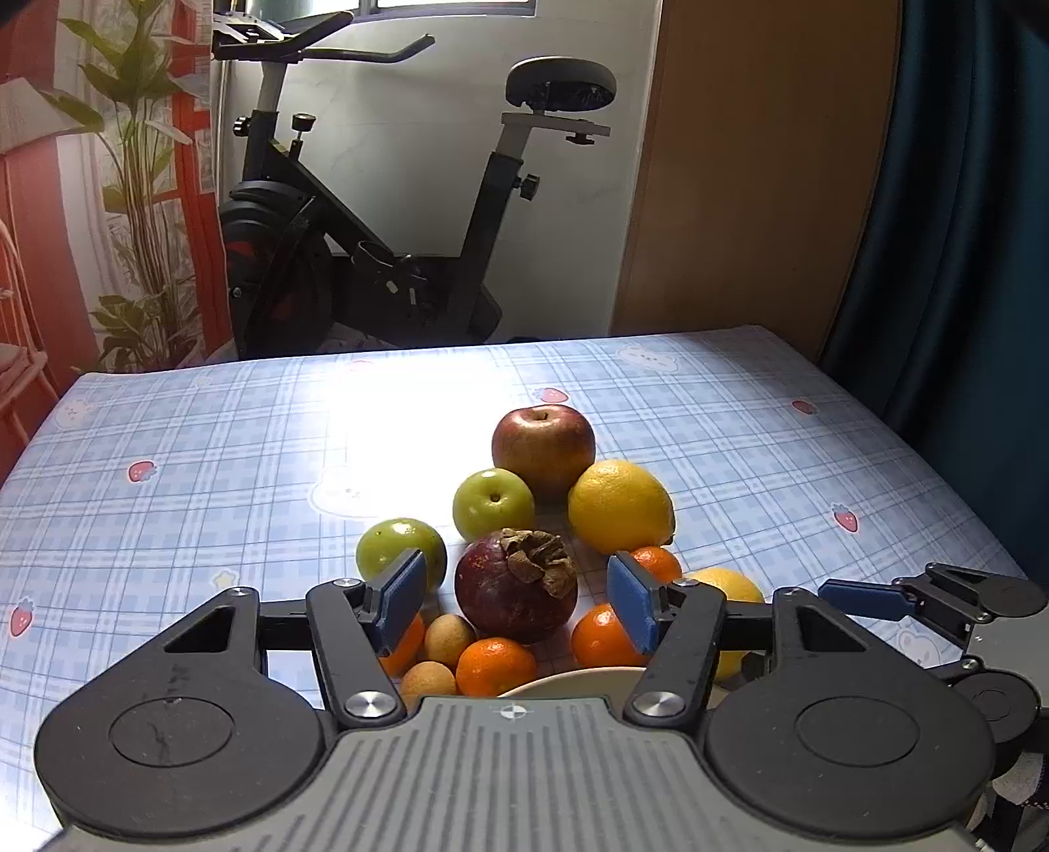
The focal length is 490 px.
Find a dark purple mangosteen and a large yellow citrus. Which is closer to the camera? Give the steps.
Dark purple mangosteen: pixel (518, 587), depth ≈ 21.3 cm
Large yellow citrus: pixel (619, 504), depth ≈ 26.3 cm
Compare the depths: 21.3 < 26.3
Closer to the camera: dark purple mangosteen
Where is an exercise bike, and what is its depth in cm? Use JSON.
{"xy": [366, 250], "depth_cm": 80.3}
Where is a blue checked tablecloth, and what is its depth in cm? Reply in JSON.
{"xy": [197, 459], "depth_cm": 32.6}
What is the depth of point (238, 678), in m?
0.06
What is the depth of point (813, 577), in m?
0.28
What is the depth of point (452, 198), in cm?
118.0
